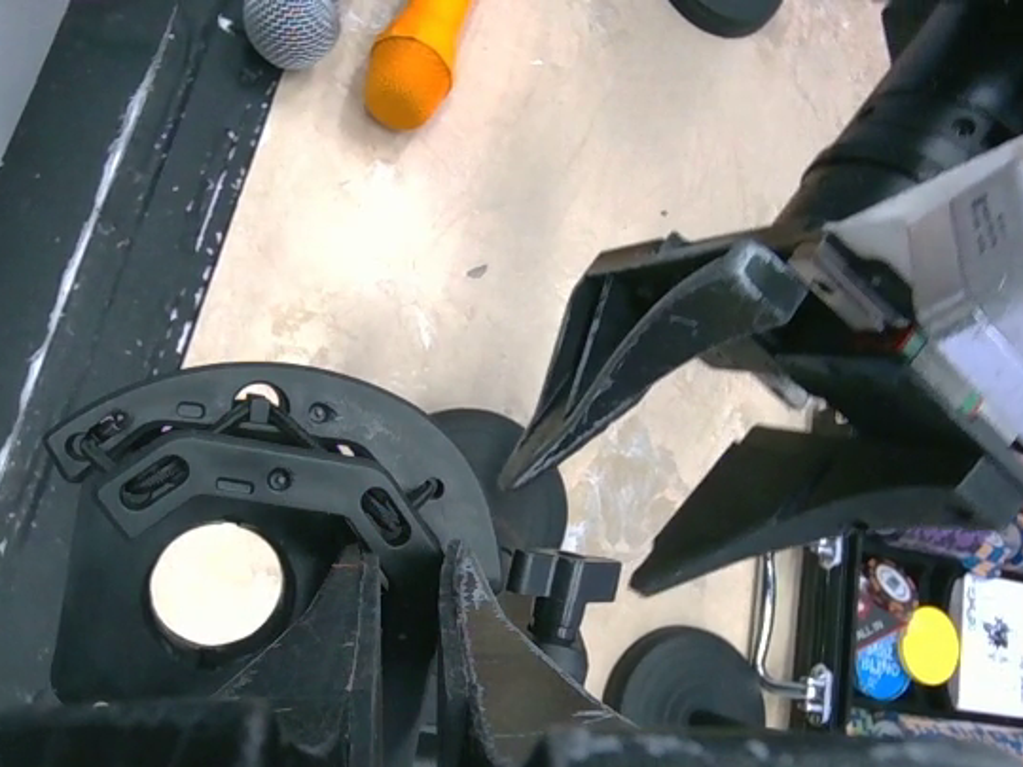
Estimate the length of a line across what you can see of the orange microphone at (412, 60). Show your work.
True span ≈ 4.4 cm
Edges: (371, 51), (450, 69)
Span in the image = √((450 - 371)² + (69 - 51)²) = 81 px
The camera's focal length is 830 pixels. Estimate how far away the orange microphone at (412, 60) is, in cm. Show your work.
Distance from the camera = focal length × true span / span in the image = 830 × 4.4 / 81 = 45.1 cm
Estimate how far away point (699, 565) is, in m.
0.280
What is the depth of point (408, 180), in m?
0.478
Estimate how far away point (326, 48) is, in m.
0.437
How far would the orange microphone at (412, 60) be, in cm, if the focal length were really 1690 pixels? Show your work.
Distance from the camera = focal length × true span / span in the image = 1690 × 4.4 / 81 = 91.8 cm
